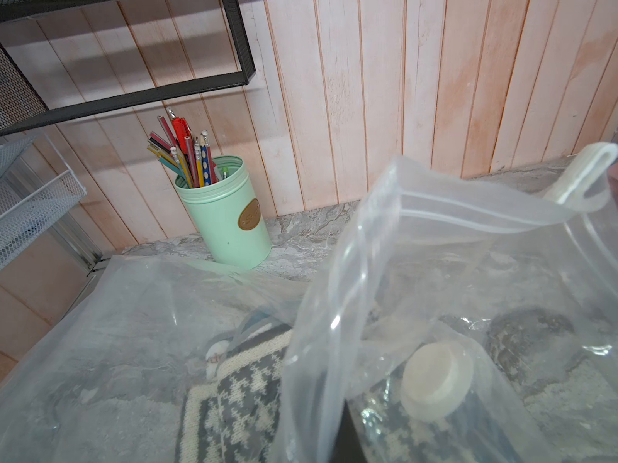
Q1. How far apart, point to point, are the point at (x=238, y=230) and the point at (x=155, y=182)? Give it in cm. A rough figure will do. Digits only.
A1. 24

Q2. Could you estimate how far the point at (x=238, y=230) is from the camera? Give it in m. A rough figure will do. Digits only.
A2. 0.40

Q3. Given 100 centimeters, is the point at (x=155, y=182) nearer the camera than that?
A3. Yep.

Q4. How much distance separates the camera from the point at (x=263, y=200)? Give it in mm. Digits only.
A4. 548

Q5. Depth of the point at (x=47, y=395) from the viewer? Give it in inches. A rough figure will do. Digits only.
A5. 14

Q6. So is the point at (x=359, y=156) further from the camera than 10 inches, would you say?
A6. Yep.

